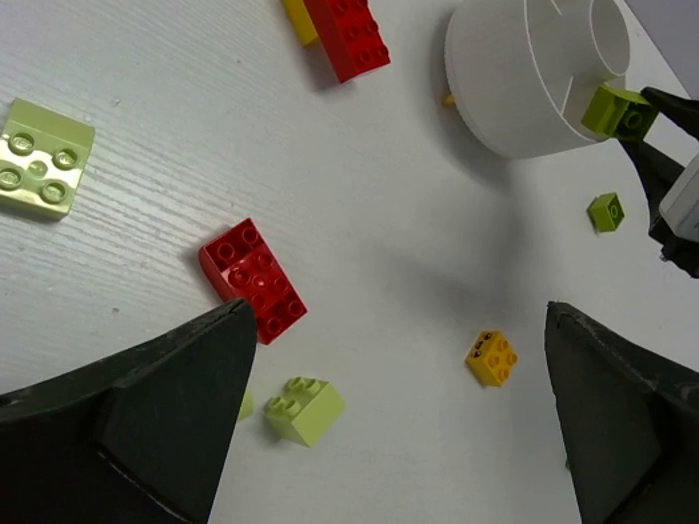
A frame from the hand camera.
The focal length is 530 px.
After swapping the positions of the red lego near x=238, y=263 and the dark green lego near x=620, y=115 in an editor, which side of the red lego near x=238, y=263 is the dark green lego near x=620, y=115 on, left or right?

left

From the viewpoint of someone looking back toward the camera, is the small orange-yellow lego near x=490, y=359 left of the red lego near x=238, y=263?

yes

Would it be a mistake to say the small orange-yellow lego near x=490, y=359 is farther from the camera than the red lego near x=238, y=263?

no

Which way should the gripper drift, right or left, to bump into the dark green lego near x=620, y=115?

right

